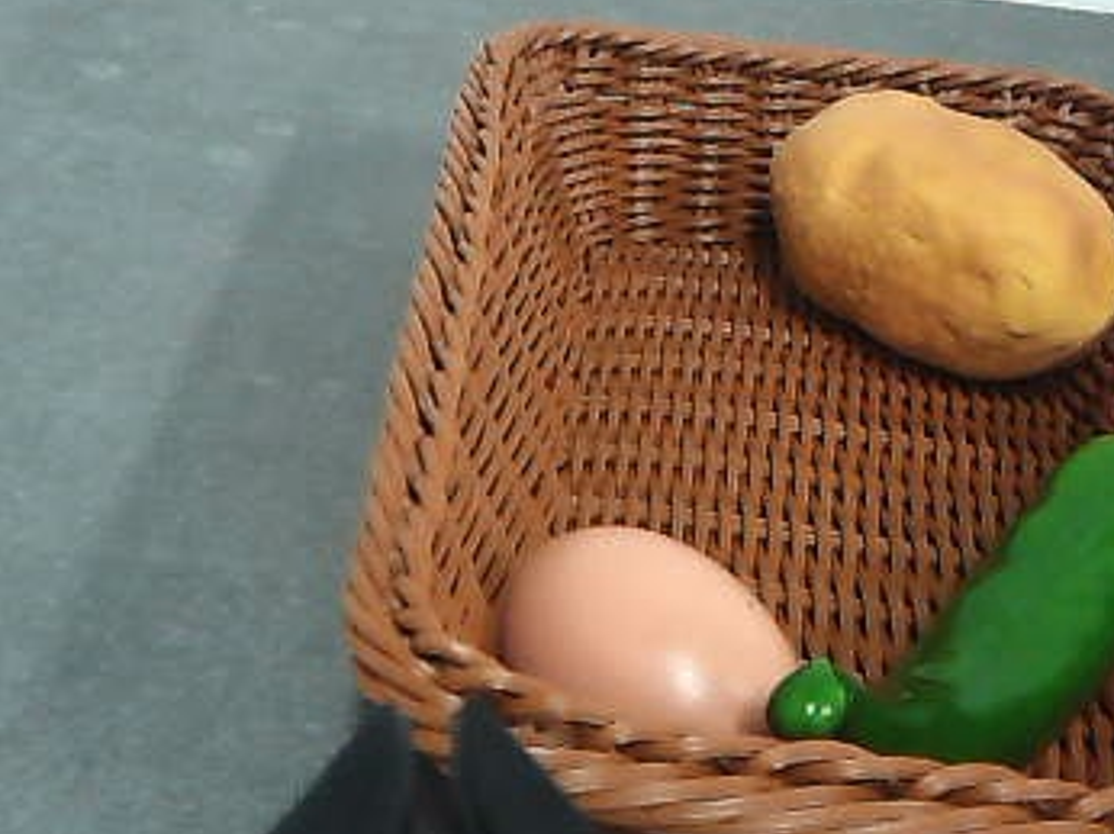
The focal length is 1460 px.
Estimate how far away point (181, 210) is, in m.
0.448
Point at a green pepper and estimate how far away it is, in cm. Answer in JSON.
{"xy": [1038, 603], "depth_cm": 26.8}
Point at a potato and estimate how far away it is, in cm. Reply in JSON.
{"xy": [954, 230], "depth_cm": 35.0}
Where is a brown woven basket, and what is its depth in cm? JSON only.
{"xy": [442, 362], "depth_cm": 27.1}
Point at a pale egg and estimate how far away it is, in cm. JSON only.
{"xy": [642, 629], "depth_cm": 24.1}
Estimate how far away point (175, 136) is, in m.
0.491
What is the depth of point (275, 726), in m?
0.278
